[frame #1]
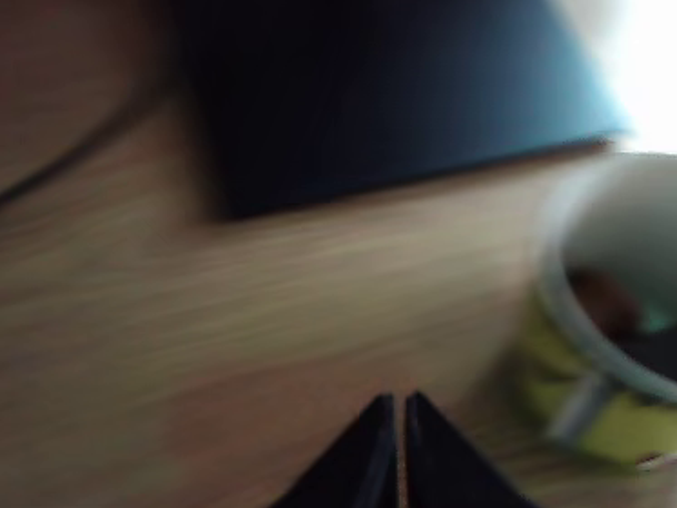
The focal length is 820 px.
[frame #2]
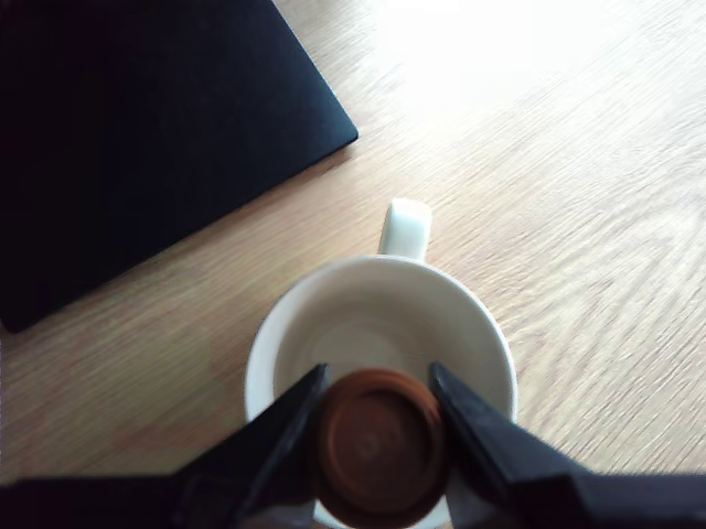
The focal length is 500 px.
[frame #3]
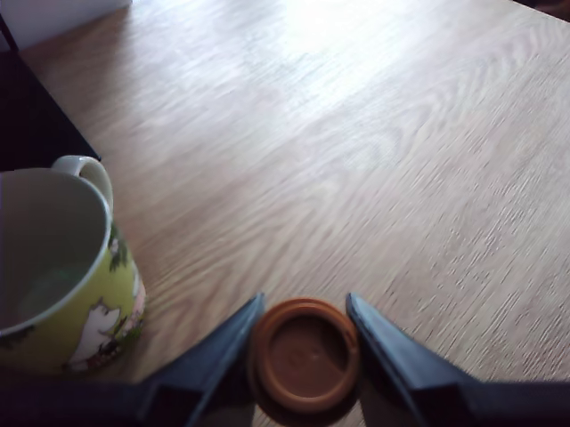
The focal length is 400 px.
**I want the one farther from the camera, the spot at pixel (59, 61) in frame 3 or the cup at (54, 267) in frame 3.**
spot at pixel (59, 61) in frame 3

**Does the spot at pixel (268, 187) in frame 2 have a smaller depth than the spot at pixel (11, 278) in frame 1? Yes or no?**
yes

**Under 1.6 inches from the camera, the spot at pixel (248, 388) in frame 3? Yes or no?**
no

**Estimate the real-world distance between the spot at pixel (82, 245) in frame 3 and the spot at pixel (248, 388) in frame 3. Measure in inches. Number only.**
6.4

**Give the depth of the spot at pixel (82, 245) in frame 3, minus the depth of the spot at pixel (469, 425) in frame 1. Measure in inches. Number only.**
-3.0

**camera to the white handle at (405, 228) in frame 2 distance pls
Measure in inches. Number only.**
6.7

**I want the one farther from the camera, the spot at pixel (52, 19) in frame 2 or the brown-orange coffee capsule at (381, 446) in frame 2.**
spot at pixel (52, 19) in frame 2

